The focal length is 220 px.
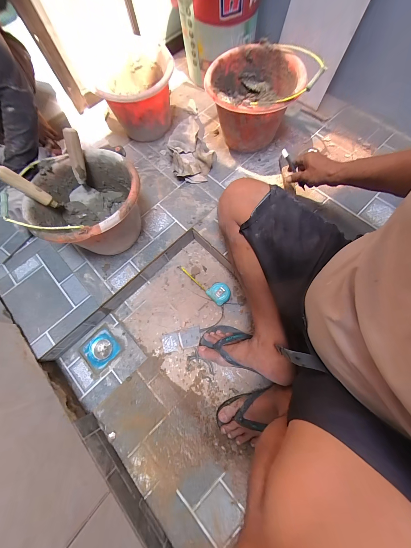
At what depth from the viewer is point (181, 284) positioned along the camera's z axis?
2.427ft

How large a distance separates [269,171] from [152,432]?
35.55 inches

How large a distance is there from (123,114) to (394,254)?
87.3 cm

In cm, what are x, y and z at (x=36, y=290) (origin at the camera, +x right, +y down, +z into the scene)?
(-53.0, 5.3, 68.2)

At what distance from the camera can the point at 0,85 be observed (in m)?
0.56

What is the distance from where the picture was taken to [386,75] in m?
0.75

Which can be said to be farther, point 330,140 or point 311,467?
point 330,140

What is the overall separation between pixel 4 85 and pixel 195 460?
3.615ft

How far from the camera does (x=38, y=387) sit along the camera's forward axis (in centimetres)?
53.4

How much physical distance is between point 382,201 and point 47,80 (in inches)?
58.55

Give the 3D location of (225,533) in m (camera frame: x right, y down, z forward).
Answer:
(0.049, 0.627, 0.524)

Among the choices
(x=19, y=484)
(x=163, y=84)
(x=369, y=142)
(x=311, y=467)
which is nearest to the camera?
(x=311, y=467)

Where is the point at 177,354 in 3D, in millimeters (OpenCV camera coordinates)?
(-86, 246, 665)

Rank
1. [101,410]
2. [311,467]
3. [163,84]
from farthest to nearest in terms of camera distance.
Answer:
[163,84] → [101,410] → [311,467]

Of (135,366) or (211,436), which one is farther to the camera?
(135,366)

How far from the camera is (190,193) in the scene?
29.83 inches

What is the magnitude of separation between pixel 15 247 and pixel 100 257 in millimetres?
308

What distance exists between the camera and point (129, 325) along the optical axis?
2.327ft

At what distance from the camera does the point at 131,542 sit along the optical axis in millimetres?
473

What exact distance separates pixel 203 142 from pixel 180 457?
101.6 cm

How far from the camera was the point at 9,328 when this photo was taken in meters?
0.60

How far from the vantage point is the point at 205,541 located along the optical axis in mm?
528

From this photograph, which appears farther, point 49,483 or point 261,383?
point 261,383
